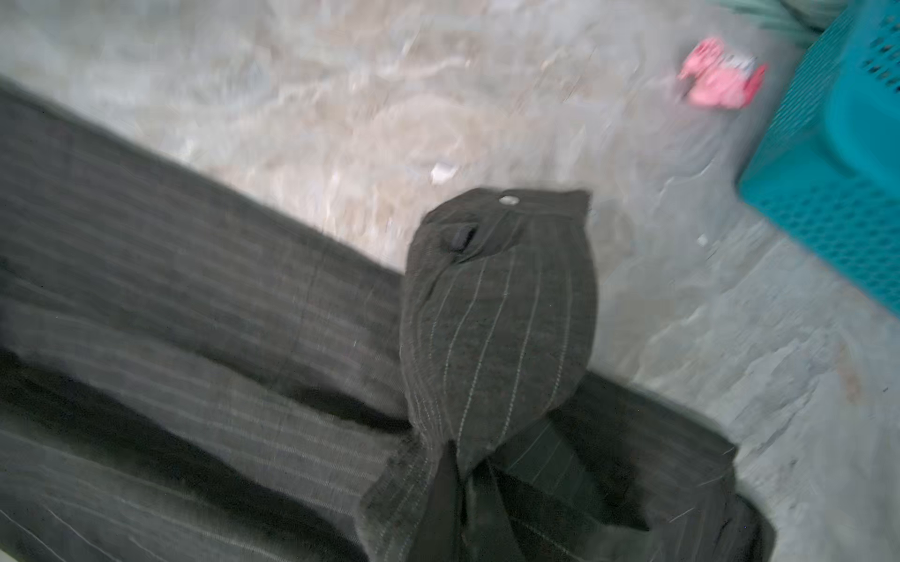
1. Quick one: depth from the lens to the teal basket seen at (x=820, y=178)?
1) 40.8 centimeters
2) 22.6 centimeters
2
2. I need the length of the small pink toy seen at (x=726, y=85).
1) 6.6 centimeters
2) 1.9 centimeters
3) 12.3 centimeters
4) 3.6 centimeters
1
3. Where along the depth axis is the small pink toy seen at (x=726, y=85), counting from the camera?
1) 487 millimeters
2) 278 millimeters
2
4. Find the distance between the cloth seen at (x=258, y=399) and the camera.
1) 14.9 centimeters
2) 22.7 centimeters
2
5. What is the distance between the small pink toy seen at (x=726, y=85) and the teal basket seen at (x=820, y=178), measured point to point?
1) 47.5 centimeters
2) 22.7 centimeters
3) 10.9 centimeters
3
